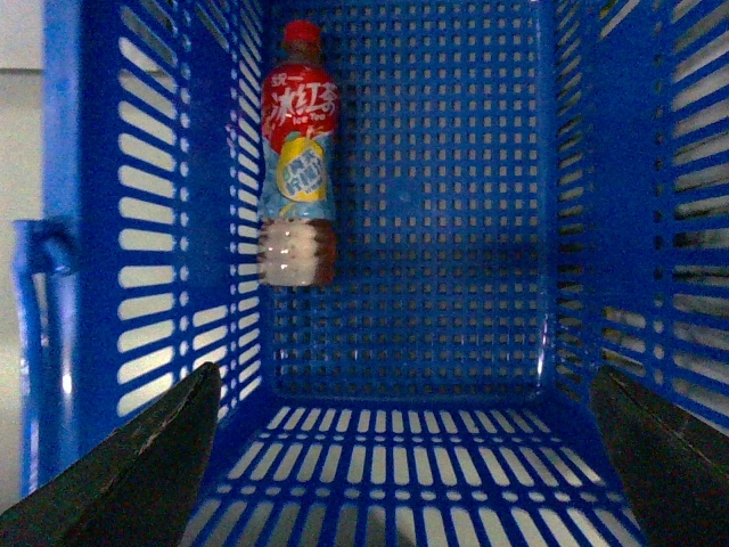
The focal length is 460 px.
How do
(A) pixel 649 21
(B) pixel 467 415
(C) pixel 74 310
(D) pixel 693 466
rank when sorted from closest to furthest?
1. (D) pixel 693 466
2. (C) pixel 74 310
3. (A) pixel 649 21
4. (B) pixel 467 415

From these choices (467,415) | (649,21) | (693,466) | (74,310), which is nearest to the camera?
(693,466)

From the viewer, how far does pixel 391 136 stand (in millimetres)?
413

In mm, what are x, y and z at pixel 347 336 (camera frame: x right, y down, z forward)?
(-15, 53, 414)

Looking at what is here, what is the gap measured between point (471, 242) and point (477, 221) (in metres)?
0.019

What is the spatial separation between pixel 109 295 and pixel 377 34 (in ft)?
1.120

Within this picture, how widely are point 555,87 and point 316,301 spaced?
0.285 m

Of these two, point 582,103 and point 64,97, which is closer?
point 64,97

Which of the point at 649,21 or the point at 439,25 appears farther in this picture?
the point at 439,25

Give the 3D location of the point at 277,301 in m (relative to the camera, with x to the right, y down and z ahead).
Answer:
(-0.080, 0.020, 0.413)

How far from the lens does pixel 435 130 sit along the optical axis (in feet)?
1.349

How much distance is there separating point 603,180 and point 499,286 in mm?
124

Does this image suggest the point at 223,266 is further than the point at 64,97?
Yes

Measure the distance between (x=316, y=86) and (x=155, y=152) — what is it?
0.155 metres

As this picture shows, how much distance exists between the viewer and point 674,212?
0.827 feet

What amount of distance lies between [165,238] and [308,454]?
0.175m

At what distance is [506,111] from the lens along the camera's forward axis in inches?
16.05

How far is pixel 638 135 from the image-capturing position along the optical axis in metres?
0.283

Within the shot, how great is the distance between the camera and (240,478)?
0.936ft

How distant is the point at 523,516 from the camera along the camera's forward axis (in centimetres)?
25.0

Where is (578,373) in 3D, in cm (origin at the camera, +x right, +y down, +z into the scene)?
(16.7, 7.4, 35.4)

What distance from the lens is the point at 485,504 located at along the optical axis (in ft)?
0.859

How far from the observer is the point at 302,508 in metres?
0.260
